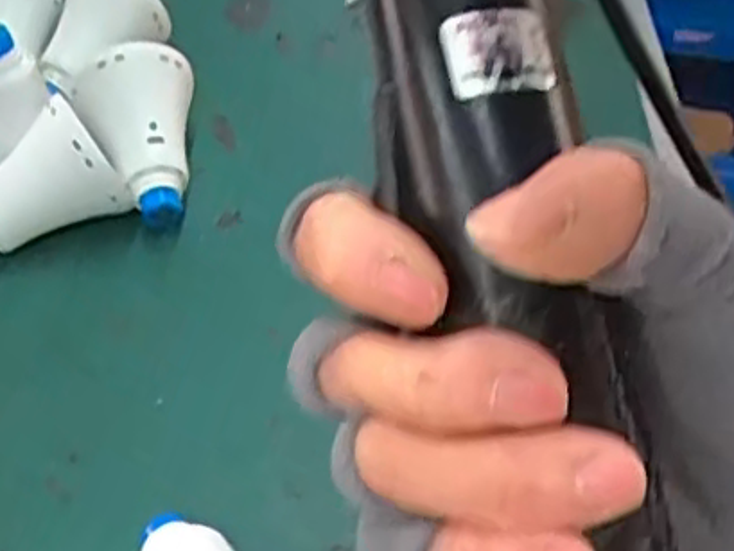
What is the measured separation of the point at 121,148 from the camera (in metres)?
0.491

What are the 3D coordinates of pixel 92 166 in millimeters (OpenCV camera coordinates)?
(-127, -51, 456)

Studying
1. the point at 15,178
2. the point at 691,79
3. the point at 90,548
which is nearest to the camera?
the point at 90,548

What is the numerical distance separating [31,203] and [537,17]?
0.325m

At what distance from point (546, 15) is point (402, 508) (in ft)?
0.322

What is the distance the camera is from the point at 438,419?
0.180m

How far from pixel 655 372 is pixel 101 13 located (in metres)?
0.430

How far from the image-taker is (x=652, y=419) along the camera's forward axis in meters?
0.198

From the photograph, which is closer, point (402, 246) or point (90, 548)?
point (402, 246)

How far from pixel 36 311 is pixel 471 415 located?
324 mm

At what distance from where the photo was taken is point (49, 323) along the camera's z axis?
1.479ft

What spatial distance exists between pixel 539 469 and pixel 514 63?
75 millimetres

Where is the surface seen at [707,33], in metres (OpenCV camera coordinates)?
(0.433, -0.309, 1.296)

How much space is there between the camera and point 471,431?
17.9 cm

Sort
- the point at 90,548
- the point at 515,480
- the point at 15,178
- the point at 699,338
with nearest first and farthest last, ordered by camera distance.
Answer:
the point at 515,480, the point at 699,338, the point at 90,548, the point at 15,178

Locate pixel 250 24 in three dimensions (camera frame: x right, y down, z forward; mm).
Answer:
(-72, -156, 615)

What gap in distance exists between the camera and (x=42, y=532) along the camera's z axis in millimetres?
376

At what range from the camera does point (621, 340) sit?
190mm

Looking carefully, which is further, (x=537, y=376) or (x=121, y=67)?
(x=121, y=67)

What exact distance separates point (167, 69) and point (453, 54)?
0.332 metres

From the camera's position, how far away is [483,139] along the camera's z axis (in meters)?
0.195

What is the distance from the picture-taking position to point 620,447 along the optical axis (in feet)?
0.572
